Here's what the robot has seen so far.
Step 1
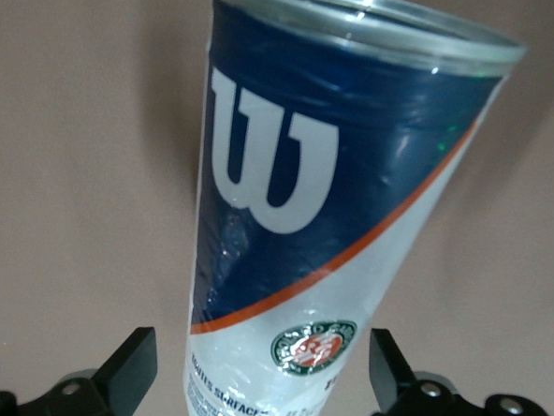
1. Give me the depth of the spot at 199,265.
Approximately 117mm
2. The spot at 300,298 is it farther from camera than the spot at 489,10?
No
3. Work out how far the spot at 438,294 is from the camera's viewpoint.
Approximately 193mm
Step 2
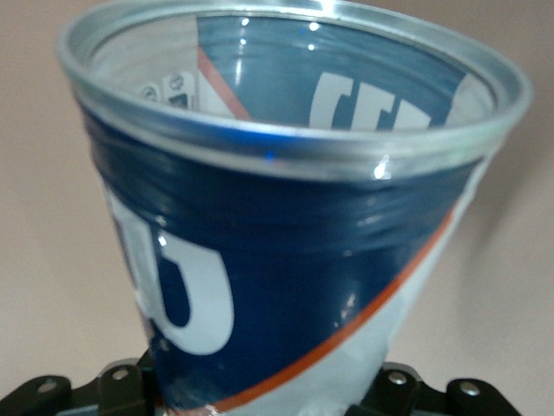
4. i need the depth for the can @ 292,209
Approximately 102mm
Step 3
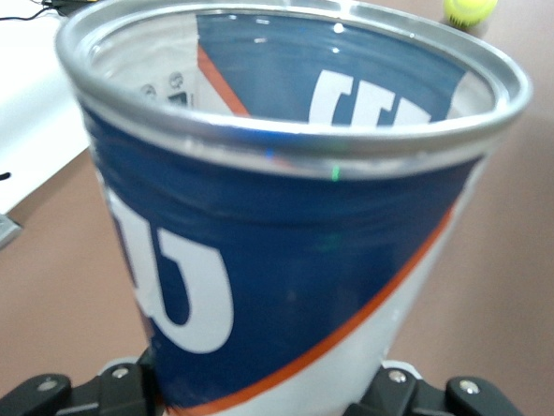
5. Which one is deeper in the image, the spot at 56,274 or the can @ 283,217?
The spot at 56,274
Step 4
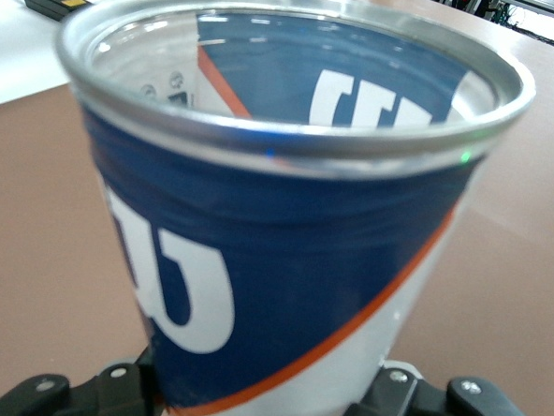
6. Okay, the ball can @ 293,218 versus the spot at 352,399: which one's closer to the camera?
The ball can @ 293,218
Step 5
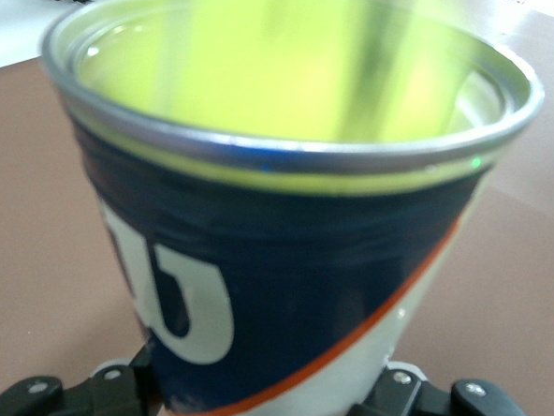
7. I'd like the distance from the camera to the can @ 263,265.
Approximately 73mm
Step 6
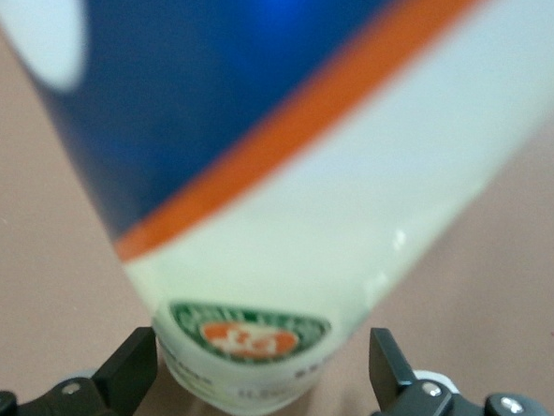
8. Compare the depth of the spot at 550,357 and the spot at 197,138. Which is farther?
The spot at 550,357
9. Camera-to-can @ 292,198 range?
Approximately 92mm
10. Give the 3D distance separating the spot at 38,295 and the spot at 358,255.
Approximately 161mm
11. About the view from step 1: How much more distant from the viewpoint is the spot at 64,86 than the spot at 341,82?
Approximately 85mm
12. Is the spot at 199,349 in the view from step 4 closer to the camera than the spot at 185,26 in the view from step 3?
Yes
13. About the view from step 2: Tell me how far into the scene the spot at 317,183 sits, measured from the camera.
Approximately 103mm
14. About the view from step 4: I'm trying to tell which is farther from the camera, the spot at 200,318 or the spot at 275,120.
The spot at 275,120
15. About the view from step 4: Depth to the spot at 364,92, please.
Approximately 142mm
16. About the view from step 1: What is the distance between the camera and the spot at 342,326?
Approximately 108mm
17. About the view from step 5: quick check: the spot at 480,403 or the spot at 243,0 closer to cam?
The spot at 480,403
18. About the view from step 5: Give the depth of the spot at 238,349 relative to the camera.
Approximately 79mm
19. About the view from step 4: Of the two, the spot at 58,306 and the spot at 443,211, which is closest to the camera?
The spot at 443,211
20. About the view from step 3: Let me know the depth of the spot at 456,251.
Approximately 333mm
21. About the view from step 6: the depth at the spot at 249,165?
Approximately 93mm
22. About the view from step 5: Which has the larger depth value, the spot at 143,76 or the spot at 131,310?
The spot at 131,310
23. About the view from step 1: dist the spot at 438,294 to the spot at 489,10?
Approximately 136mm
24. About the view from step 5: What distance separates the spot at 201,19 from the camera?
Approximately 145mm
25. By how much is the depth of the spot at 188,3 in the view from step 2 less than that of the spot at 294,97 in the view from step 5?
42mm
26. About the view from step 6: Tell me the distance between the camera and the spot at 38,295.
Approximately 182mm
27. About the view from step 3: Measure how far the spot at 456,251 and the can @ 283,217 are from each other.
Approximately 309mm
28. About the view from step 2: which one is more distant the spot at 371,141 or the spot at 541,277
The spot at 541,277
